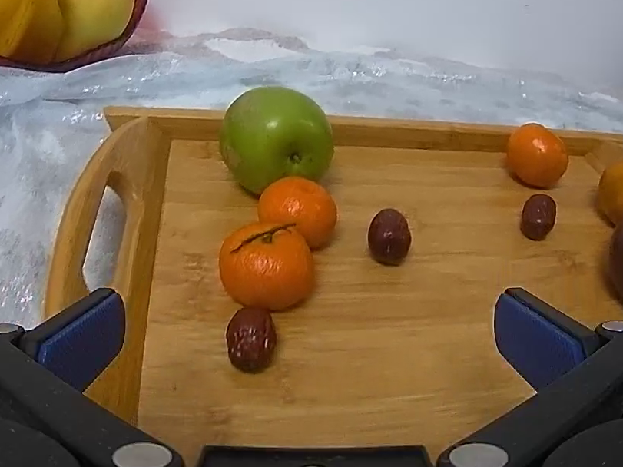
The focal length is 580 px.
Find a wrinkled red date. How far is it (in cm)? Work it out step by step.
Location: (250, 339)
Opposite edges: (225, 340), (277, 340)
Apparent size = 277 − 225 = 52 px
Real size ≈ 1.9 cm
Depth = focal length × real size / apparent size = 580 × 1.9 / 52 = 21.2 cm
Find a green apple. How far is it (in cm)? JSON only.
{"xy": [276, 140], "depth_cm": 28.0}
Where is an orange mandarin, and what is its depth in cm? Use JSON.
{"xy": [267, 266], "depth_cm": 22.5}
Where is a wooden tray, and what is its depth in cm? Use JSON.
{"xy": [394, 384], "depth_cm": 20.9}
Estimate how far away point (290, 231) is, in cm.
24.0
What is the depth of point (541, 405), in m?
0.069
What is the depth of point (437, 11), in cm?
68.4
